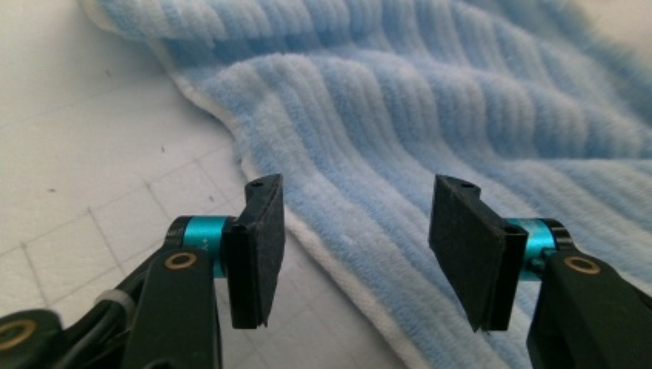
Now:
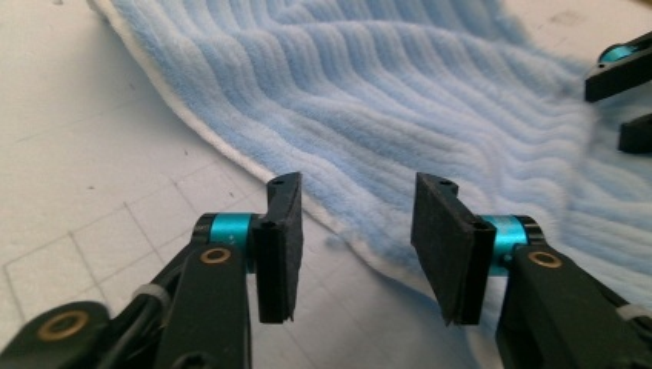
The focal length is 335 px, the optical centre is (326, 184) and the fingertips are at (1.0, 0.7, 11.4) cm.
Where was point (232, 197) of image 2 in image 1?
[212, 202]
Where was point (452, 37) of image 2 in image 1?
[481, 14]
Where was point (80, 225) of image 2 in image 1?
[36, 234]
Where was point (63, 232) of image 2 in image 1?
[15, 243]
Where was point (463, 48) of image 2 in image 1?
[491, 25]
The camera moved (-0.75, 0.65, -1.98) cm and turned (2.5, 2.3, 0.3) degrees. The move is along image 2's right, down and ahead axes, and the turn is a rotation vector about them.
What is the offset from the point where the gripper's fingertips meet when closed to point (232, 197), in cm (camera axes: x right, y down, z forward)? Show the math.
Same point in image 1: (212, 202)
Lens distortion: small
Corrected for the turn = (212, 202) rotated by (-2.5, -2.3, -0.3) degrees = (196, 218)
Shift in x = 196 - 232 = -36 px
Pixels from centre = 196 - 326 = -130 px
Depth = (focal length * move right - pixels from centre * move ahead) / shift = (335 * (-0.75) - (-130) * (-1.98)) / (-36) = (-251.25 - 257.4) / (-36) = -508.65 / (-36) = 14.1 cm
Right of the camera = (x - centre x) * depth / focal length = (232 - 326) * 14.1 / 335 = -4.0 cm
Down from the camera = (y - centre y) * depth / focal length = (197 - 184) * 14.1 / 335 = 0.5 cm
Offset = (right, down, depth) - fingertips = (-4.0, 0.5, 14.1) - (1.0, 0.7, 11.4) = (-5.0, -0.2, 2.7) cm
Would the fingertips close on that exact spot? no
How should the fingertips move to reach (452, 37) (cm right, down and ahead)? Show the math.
Same point in image 1: (481, 14)
Lens distortion: small
Corrected for the turn = (481, 14) rotated by (-2.5, -2.3, -0.3) degrees = (461, 34)
Shift in x = 461 - 452 = 9 px, too small to triangulate
Depth by eye ~ 22.0 cm
Right of the camera = (x - centre x) * depth / focal length = (452 - 326) * 22.0 / 335 = 8.3 cm
Down from the camera = (y - centre y) * depth / focal length = (37 - 184) * 22.0 / 335 = -9.7 cm
Offset = (right, down, depth) - fingertips = (8.3, -9.7, 22.0) - (1.0, 0.7, 11.4) = (7.3, -10.4, 10.6) cm
Would the fingertips close on that exact spot? no
